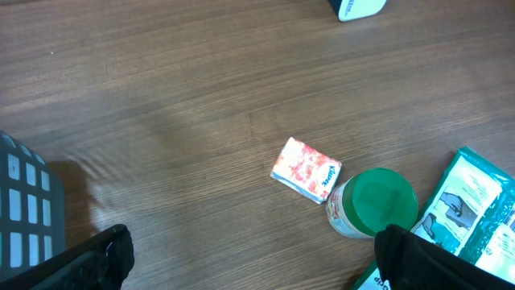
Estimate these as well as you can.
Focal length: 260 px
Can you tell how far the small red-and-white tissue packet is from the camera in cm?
Seen from the camera, the small red-and-white tissue packet lies at a depth of 32 cm.
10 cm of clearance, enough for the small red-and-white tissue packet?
yes
